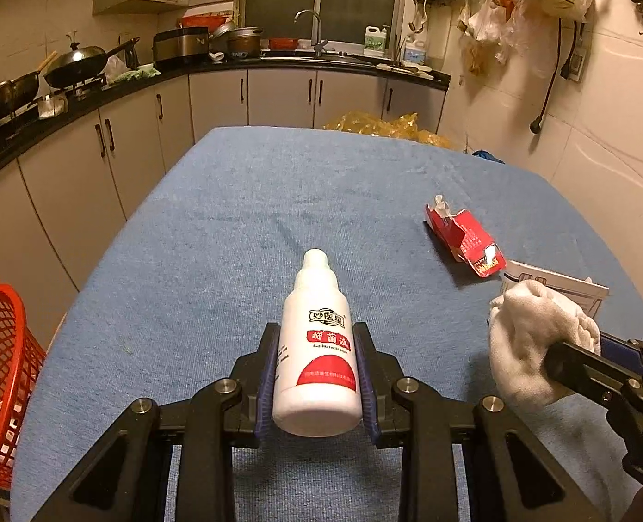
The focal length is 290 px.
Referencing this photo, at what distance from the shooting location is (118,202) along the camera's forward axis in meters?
0.89

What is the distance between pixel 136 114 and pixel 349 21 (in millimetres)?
1512

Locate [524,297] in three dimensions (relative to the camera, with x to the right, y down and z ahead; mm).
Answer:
(91, 17, 103)

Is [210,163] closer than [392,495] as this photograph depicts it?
No

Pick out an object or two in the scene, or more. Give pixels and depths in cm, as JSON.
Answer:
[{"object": "white cloth", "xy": [535, 333], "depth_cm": 9.7}, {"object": "yellow plastic bag", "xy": [383, 126], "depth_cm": 74.7}, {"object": "white bottle", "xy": [315, 343], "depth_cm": 9.4}, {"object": "blue table cover", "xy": [248, 209], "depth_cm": 25.3}]

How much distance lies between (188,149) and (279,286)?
5.182 ft

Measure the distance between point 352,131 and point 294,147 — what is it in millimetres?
416

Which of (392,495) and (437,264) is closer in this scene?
(392,495)

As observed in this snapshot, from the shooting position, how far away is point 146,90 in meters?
0.88

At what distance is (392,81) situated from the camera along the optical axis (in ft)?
3.97

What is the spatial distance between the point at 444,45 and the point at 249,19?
130.8 cm

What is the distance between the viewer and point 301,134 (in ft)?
1.38

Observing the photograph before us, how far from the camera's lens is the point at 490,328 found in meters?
0.12

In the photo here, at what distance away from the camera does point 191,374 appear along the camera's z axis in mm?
134

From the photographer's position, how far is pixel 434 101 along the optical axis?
1.26m

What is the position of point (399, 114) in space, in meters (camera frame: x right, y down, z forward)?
(0.422, -0.778, 1.334)

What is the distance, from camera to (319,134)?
0.42m

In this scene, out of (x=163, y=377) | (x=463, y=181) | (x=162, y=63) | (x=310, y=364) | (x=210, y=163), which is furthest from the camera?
(x=162, y=63)
